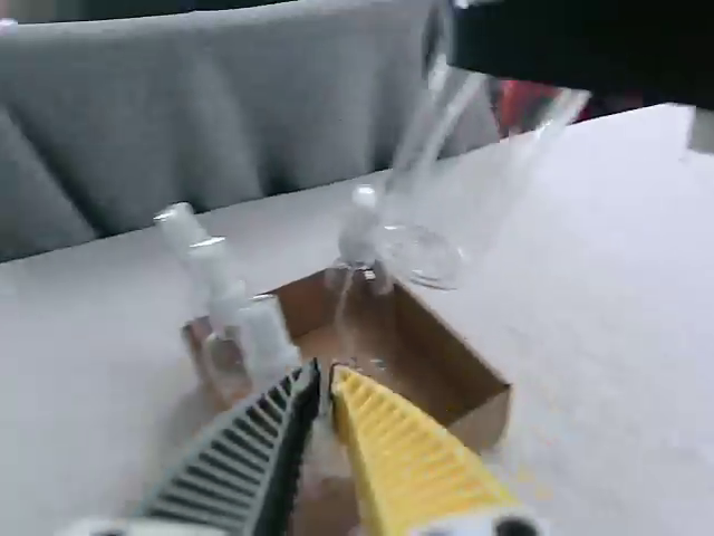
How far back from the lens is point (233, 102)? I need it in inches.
Roughly 19.5 inches

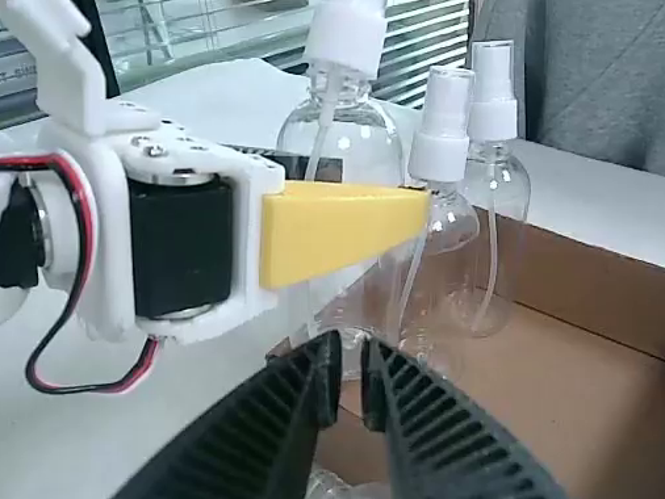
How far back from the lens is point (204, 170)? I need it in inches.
Roughly 5.8 inches

